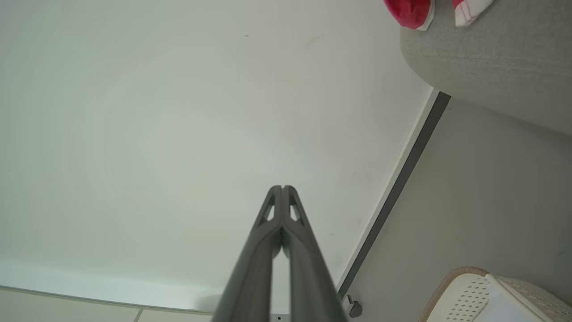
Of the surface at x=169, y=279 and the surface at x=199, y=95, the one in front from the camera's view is the surface at x=199, y=95.
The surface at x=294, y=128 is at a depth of 64.1 cm.
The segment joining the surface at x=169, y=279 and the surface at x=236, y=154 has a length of 70.9 cm.
